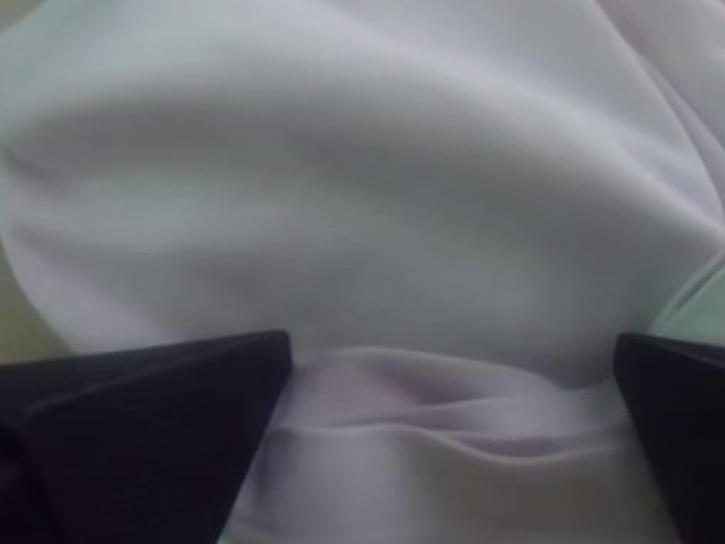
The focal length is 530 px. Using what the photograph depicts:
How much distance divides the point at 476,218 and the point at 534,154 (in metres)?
0.017

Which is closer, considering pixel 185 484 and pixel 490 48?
pixel 185 484

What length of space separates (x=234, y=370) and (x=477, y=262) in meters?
0.050

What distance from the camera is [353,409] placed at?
4.05 inches

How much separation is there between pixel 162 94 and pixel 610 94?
96mm

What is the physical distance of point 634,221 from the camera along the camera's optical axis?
0.294ft

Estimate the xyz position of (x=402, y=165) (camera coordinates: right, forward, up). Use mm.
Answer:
(7, 99, 20)

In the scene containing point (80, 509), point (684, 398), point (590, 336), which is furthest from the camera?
point (590, 336)

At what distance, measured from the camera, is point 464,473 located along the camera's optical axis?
0.312ft

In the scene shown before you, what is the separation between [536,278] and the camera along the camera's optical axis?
9.9 cm

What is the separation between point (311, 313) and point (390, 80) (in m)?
0.049

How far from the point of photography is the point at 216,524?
0.083 meters

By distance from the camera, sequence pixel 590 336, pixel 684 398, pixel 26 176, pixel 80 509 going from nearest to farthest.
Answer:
pixel 80 509, pixel 684 398, pixel 590 336, pixel 26 176

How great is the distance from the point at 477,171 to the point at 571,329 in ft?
0.119

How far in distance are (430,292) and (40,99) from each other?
0.381 feet

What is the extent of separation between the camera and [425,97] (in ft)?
0.313

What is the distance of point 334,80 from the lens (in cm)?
9.9

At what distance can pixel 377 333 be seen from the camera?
106mm

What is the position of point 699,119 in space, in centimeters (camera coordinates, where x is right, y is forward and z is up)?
(7.4, 9.6, 3.3)

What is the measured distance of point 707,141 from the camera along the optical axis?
9.5 centimetres

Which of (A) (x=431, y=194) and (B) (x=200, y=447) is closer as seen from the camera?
(B) (x=200, y=447)

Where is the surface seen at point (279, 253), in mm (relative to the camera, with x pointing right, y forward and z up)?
(-17, 106, 3)

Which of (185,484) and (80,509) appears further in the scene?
(185,484)
